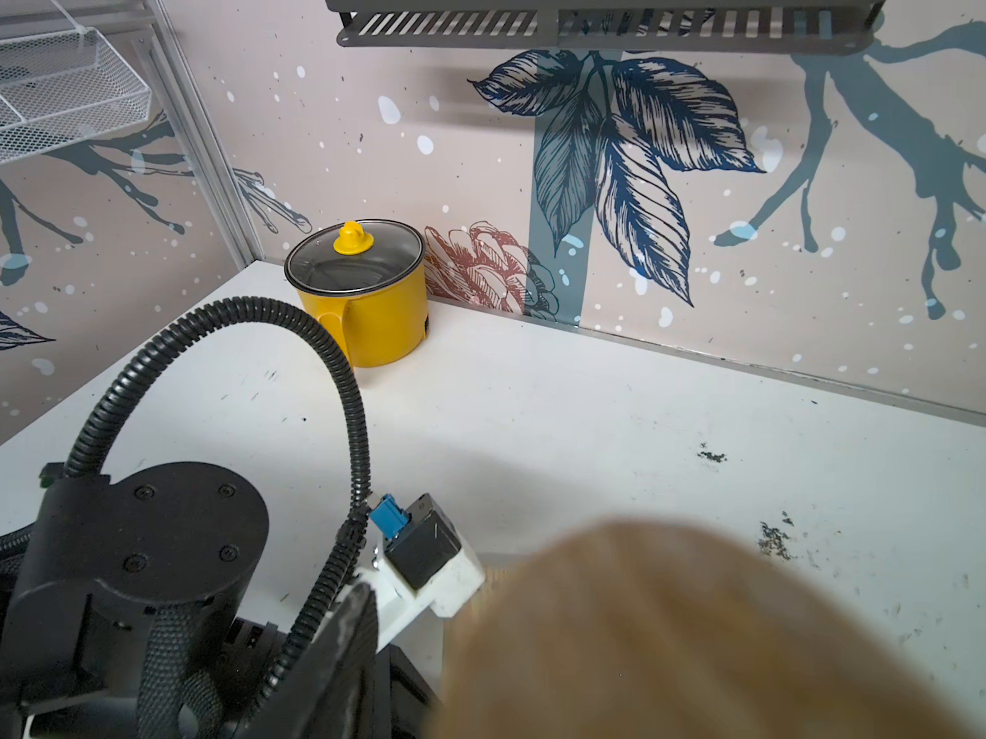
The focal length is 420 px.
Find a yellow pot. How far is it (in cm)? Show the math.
Location: (357, 265)
Edges: (300, 296), (426, 290)
Span in pixels = sqrt((426 - 300)^2 + (296 - 290)^2) = 126 px
Actual span: about 15.0 cm
Distance from the camera = focal length * actual span / span in pixels = 420 * 15.0 / 126 = 50.0 cm
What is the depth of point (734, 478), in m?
0.425
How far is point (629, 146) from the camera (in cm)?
47.0
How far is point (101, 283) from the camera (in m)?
0.614
